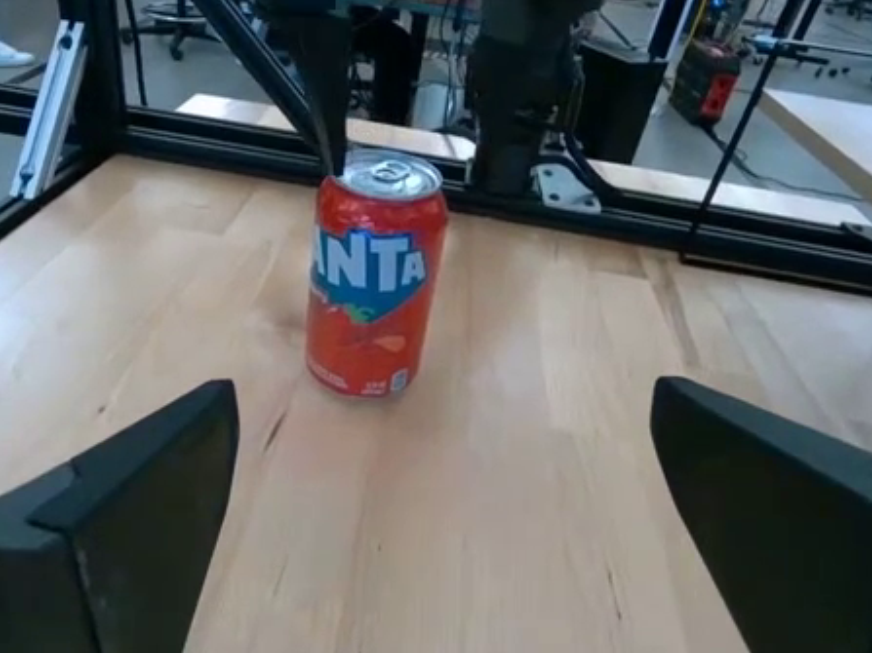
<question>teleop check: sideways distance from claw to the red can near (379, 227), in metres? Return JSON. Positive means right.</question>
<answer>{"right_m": -0.012}</answer>
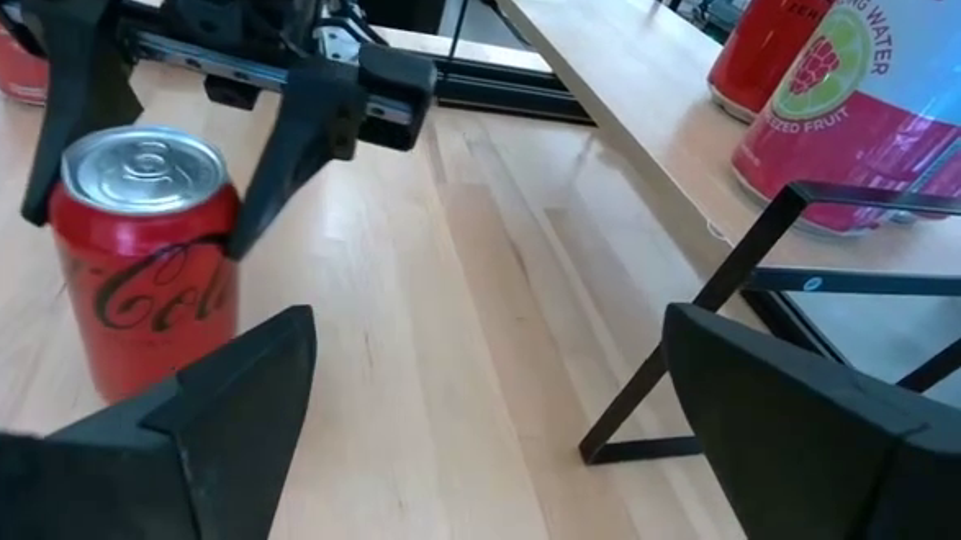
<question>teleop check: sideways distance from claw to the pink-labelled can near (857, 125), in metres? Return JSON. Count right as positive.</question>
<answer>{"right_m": 0.143}</answer>
